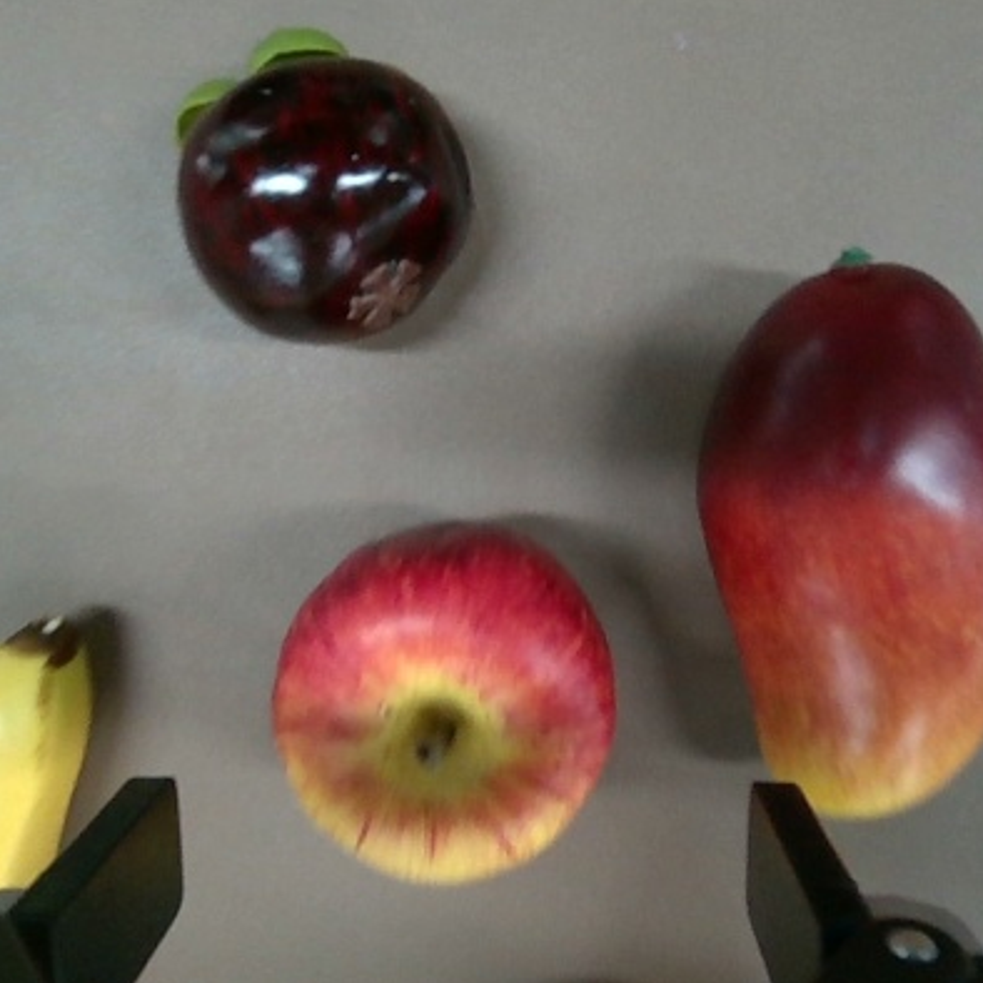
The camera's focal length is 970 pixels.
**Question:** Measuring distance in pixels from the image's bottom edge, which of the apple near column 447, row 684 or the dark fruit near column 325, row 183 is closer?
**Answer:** the apple

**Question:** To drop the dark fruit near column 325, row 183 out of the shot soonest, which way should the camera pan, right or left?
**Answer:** right

